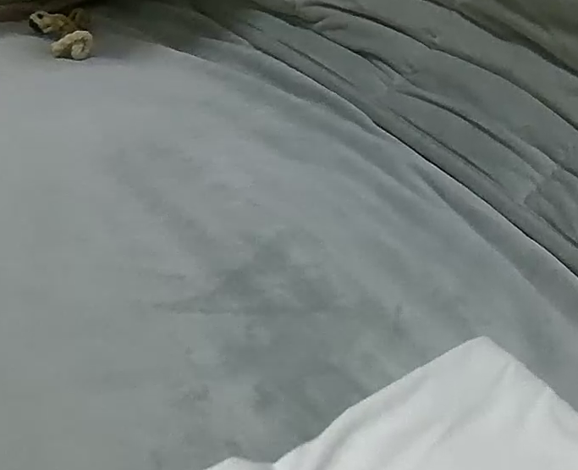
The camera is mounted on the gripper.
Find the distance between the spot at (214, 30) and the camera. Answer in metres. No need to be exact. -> The camera is 0.58 m from the spot at (214, 30).
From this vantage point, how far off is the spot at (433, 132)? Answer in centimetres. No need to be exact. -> Close to 40 cm.
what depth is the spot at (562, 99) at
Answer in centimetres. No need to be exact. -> 36 cm from the camera.
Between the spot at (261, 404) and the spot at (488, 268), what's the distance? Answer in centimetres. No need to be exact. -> Approximately 15 cm.
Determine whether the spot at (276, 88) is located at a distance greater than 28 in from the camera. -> no
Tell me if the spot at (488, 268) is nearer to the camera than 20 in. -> yes
